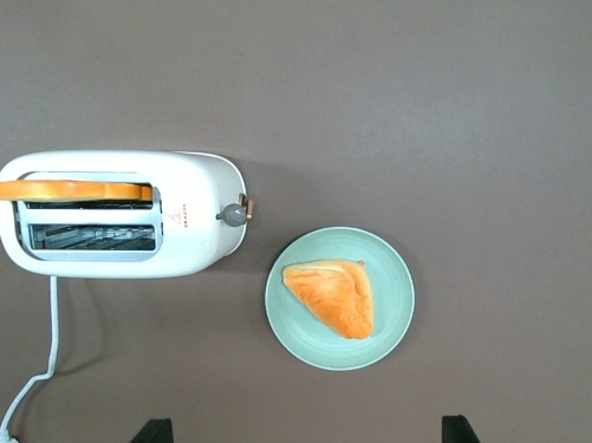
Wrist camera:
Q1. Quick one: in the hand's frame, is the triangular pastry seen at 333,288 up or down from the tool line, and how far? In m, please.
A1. Shift 0.042 meters down.

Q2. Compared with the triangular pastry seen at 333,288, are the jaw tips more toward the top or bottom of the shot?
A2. The jaw tips are closer to the bottom edge than the triangular pastry seen at 333,288.

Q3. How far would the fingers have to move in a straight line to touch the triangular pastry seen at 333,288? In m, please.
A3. Looks like 0.429 meters.

